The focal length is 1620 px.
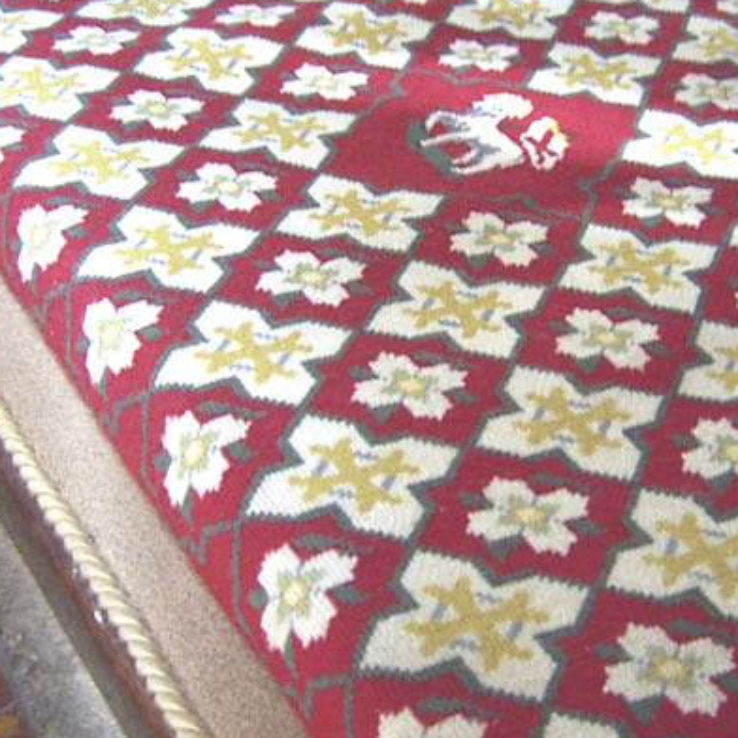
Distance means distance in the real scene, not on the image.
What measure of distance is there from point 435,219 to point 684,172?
261 mm

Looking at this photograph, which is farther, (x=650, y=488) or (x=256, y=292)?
(x=256, y=292)

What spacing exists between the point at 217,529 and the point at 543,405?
0.89 ft

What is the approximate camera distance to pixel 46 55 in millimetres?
1799

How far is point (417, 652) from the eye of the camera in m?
1.08

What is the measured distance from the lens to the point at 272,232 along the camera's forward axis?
1.49m

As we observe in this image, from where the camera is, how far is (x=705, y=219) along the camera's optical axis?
1.50 meters

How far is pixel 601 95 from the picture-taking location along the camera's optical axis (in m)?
1.71

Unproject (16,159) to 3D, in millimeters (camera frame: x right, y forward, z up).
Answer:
(-347, 1631, 207)

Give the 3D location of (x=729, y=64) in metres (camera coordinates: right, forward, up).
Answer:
(0.39, 1.76, 0.33)

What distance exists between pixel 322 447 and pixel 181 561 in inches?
8.5

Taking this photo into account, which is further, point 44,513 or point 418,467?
point 44,513

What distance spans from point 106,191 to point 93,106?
0.18 m

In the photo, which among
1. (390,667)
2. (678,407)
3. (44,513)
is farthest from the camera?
(44,513)

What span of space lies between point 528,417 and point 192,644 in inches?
13.3

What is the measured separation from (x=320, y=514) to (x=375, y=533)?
0.05 metres

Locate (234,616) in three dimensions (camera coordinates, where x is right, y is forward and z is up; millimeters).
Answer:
(-99, 1205, -183)

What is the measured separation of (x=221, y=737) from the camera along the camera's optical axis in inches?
50.6

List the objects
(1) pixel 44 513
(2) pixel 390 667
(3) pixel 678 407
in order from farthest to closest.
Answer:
(1) pixel 44 513 > (3) pixel 678 407 > (2) pixel 390 667

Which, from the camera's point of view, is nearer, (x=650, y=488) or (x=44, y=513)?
(x=650, y=488)

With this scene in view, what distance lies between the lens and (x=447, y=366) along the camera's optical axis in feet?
4.33

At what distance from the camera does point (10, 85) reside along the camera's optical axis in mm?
1746

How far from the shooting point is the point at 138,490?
57.6 inches
